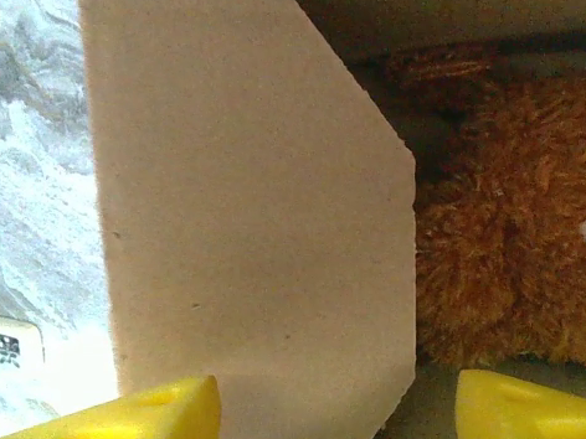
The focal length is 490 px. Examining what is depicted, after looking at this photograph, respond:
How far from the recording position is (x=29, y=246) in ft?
1.10

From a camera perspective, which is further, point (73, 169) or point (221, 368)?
point (73, 169)

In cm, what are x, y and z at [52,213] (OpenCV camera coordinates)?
(-15.4, -0.4, 32.2)

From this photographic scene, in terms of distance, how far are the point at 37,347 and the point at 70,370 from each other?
0.090 feet

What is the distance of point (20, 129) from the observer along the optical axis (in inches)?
12.44

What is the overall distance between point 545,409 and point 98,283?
30.0cm

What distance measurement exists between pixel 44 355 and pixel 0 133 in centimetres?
15.5

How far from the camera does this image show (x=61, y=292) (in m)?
0.34

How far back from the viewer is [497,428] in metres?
0.07

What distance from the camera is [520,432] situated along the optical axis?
0.208 feet

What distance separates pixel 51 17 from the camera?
0.947 ft

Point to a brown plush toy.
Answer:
(545,252)

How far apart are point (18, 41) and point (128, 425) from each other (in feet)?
0.99

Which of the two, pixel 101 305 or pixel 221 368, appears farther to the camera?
pixel 101 305

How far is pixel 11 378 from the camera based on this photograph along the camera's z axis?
1.223 feet

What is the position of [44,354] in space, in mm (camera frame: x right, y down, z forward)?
(-175, 95, 354)

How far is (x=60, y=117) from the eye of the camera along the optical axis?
30.3 cm
